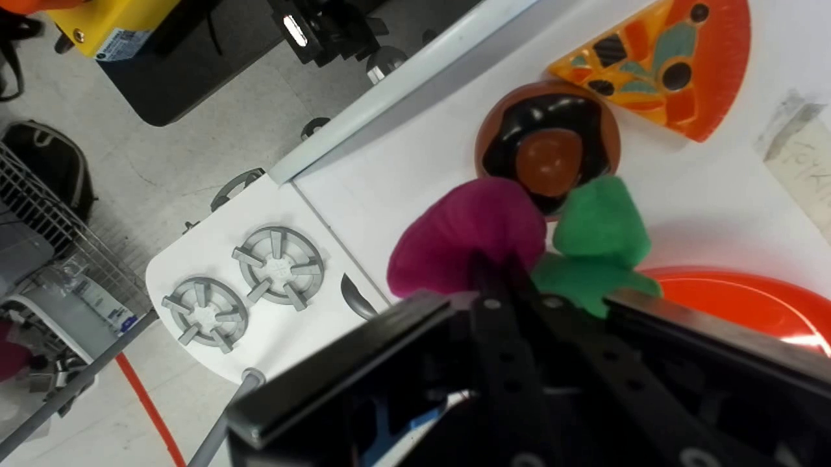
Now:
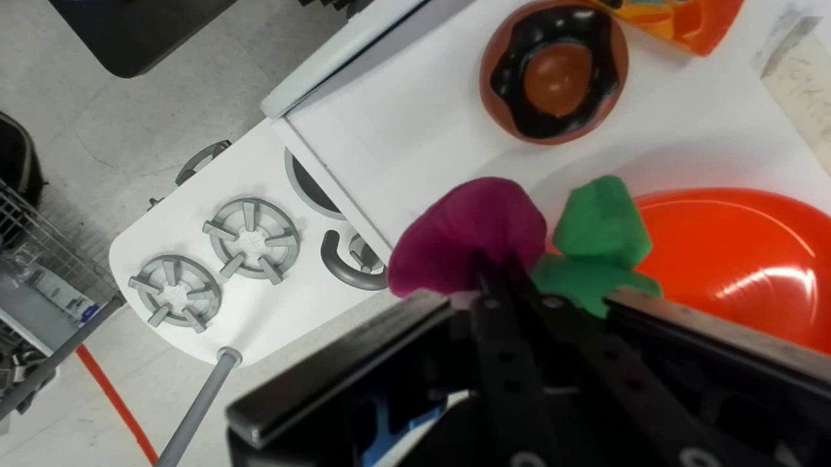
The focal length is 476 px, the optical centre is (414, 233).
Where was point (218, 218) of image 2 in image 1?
[247, 244]
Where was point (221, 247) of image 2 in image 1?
[249, 272]
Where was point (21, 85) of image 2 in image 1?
[79, 108]
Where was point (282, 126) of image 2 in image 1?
[288, 190]
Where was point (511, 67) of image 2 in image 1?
[503, 148]
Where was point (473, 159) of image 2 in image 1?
hidden
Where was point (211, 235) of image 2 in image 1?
[240, 261]
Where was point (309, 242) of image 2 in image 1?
[332, 272]
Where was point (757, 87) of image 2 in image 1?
[761, 171]
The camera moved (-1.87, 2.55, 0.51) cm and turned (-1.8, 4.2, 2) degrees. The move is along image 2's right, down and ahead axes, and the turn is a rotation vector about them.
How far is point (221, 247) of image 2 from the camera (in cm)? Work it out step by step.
In image 1: (249, 272)
Lens distortion: small
Corrected for the turn = (249, 272) rotated by (1.8, -4.2, -2) degrees = (211, 264)
Shift in y = 264 - 247 = 17 px
Pixels from centre = 264 - 233 = 31 px
Depth = (focal length * move down - pixels from centre * move ahead) / shift = (476 * 2.55 - 31 * 0.51) / 17 = (1213.8 - 15.81) / 17 = 1197.99 / 17 = 70.5 cm
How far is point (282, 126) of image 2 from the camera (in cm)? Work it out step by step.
In image 1: (288, 190)
Lens distortion: small
Corrected for the turn = (288, 190) rotated by (1.8, -4.2, -2) degrees = (248, 179)
Shift in y = 179 - 126 = 53 px
Pixels from centre = 179 - 233 = -54 px
Depth = (focal length * move down - pixels from centre * move ahead) / shift = (476 * 2.55 - (-54) * 0.51) / 53 = (1213.8 - (-27.54)) / 53 = 1241.34 / 53 = 23.4 cm
